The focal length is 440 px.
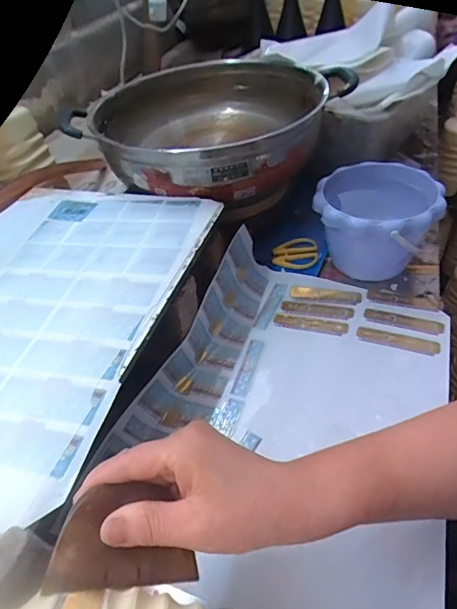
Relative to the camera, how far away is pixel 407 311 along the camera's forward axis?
55.5 centimetres

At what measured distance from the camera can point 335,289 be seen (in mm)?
588

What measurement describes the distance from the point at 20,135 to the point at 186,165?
0.958ft

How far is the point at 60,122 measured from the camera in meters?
0.579

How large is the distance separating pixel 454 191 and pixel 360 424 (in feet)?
3.315

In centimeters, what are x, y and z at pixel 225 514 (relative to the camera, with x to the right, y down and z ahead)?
(-0.2, 12.0, 25.1)

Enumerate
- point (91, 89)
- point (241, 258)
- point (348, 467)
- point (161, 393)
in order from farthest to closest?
point (91, 89)
point (241, 258)
point (161, 393)
point (348, 467)

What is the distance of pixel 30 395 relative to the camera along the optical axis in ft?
1.194

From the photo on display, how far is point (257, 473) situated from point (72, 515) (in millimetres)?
111

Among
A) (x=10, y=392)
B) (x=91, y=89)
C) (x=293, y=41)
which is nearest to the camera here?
(x=10, y=392)

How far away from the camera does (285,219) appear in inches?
27.28

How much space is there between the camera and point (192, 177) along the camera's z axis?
1.713ft

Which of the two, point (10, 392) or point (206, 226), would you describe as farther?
point (206, 226)

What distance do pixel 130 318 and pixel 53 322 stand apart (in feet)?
0.257

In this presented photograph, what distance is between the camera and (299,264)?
0.629m

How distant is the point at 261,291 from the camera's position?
600 mm

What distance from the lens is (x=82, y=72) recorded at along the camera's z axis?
1.117 meters

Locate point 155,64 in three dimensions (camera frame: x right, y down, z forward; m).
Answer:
(-0.186, -0.615, 1.122)

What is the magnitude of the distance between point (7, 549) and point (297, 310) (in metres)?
0.411

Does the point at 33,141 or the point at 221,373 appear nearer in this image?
the point at 221,373

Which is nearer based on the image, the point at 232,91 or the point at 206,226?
the point at 206,226

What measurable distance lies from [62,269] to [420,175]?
0.449m

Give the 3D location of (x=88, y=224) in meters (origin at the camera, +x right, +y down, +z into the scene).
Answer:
(-0.170, -0.097, 0.533)
